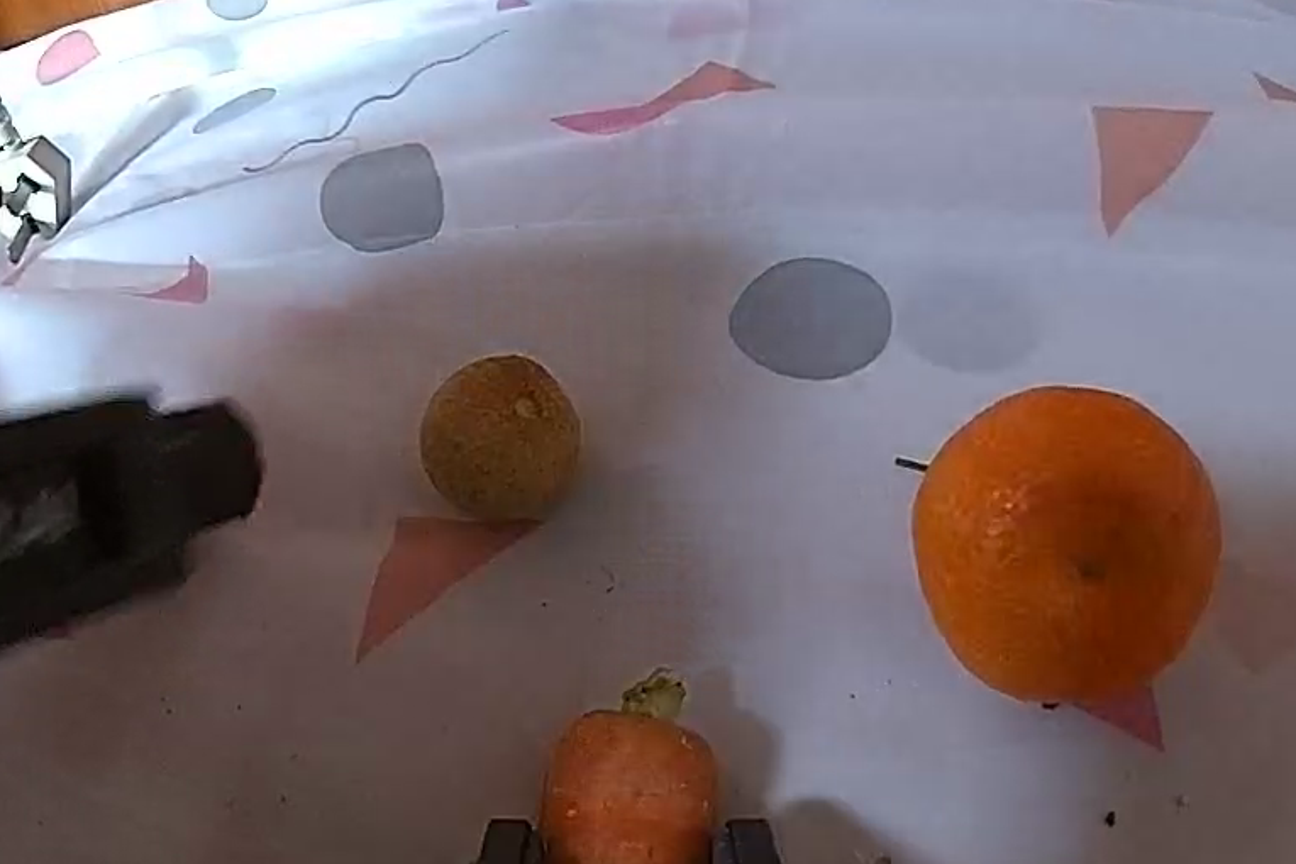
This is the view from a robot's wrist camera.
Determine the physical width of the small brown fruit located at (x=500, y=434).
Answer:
Somewhere near 2.6cm.
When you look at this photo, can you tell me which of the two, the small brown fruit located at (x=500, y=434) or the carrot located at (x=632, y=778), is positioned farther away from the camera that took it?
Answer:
That would be the small brown fruit.
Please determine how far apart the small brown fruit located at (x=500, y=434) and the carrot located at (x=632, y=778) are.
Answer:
About 6.4cm, straight-line.
